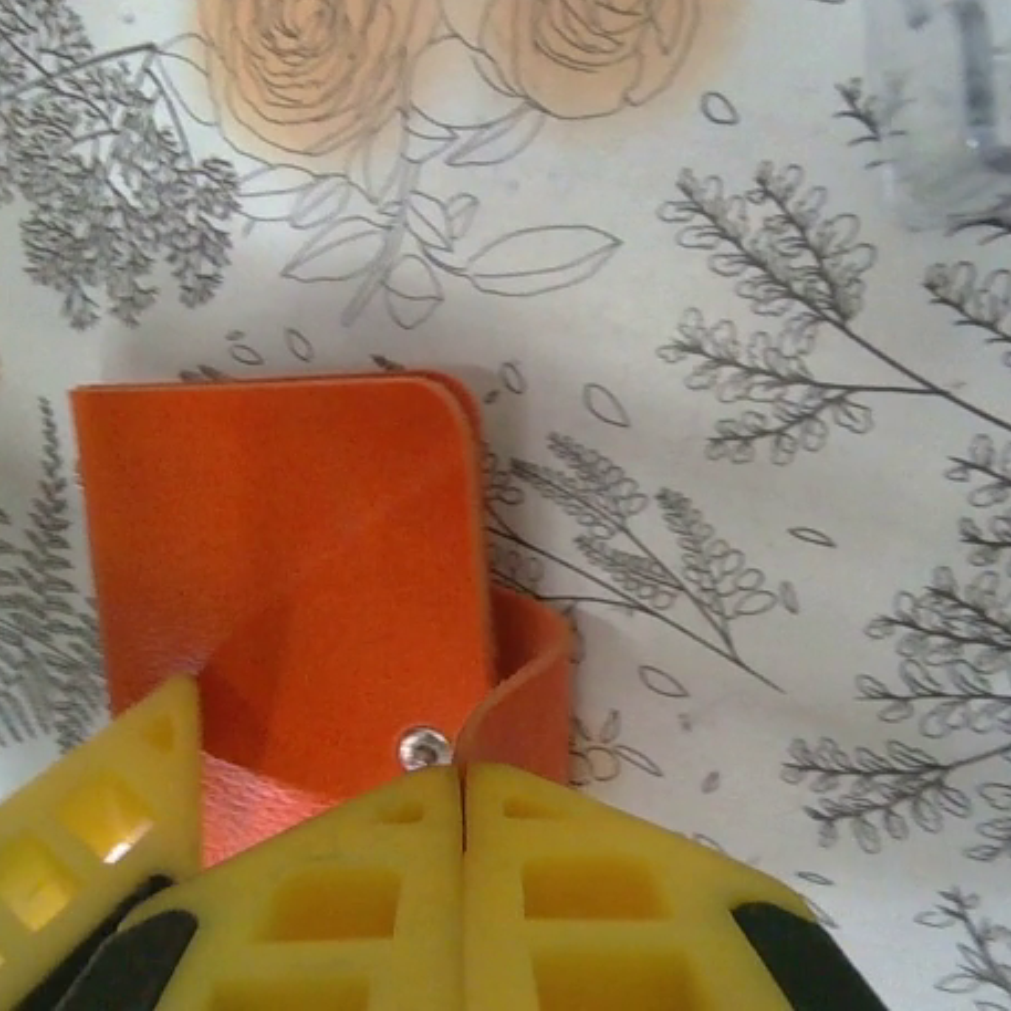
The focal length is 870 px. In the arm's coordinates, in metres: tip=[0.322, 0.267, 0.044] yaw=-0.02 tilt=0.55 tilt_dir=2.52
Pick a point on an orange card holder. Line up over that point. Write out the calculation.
Orange card holder: at (290, 556)
Going straight down, the gripper lands at: (533, 732)
Gap right in the picture ≈ -0.030 m
Gap up in the picture ≈ 0.022 m
Picture right, in the arm's axes = (cos(yaw), sin(yaw)) = (cos(-0.02), sin(-0.02)) = (1.000, -0.020)
Picture up, in the arm's axes = (-sin(yaw), cos(yaw)) = (0.020, 1.000)
Move = gap right * picture right + gap up * picture up = -0.030 * (1.000, -0.020) + 0.022 * (0.020, 1.000) = (-0.030, 0.023) m
Goal = tip + move = (0.322, 0.267) + (-0.030, 0.023) = (0.292, 0.290) m
Distance to move = sqrt((-0.030)^2 + 0.023^2) = 0.038 m
Lined up before moving (within 0.02 m)? 0.038 >= 0.02, so no
